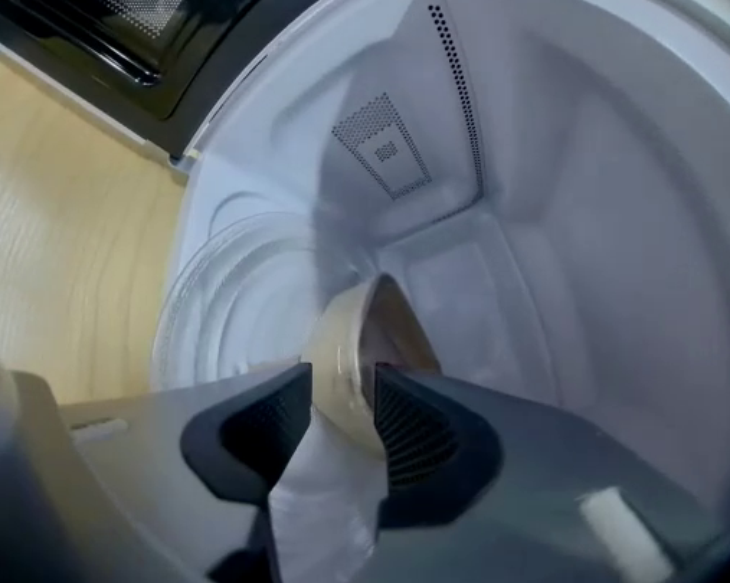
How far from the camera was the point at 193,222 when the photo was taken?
101mm

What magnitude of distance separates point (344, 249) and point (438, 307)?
16.6 cm

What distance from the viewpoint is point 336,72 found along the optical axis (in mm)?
92

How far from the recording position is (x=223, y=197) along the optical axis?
12.1cm

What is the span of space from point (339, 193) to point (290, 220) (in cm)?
7.5

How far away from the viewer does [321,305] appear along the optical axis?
7.37 inches

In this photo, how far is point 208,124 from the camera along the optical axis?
100mm

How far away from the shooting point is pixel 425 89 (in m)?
0.12

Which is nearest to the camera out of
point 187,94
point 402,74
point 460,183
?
point 187,94

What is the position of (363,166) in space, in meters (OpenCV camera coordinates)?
(0.000, -0.130, 0.203)

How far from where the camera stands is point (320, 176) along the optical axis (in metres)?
0.19

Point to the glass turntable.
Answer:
(228,303)

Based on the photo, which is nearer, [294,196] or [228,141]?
[228,141]

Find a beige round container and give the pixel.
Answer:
(365,323)

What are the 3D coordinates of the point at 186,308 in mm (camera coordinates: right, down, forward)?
(-91, 11, 91)

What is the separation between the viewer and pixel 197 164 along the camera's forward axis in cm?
11.6

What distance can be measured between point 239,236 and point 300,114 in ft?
0.32

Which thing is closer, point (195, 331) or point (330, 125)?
point (195, 331)

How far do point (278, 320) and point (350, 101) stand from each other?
0.570 ft
